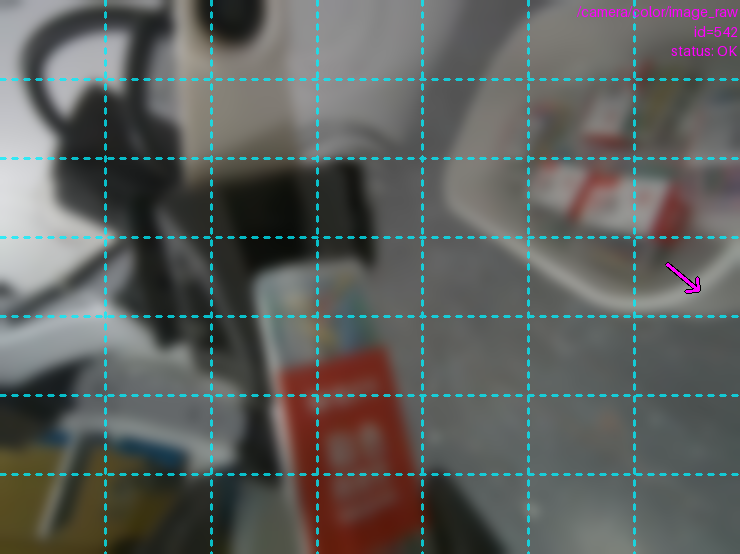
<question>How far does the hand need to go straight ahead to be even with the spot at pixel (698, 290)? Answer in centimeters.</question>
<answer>8.9</answer>
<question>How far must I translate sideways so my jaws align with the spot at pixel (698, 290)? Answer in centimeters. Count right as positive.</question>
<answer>+16.1</answer>
